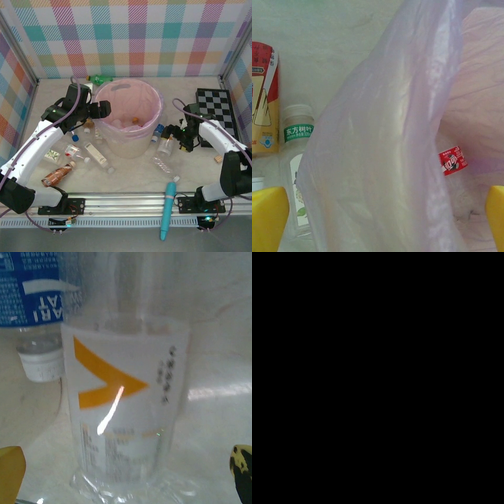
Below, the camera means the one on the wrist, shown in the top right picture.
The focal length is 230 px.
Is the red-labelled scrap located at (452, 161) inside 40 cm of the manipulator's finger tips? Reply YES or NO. YES
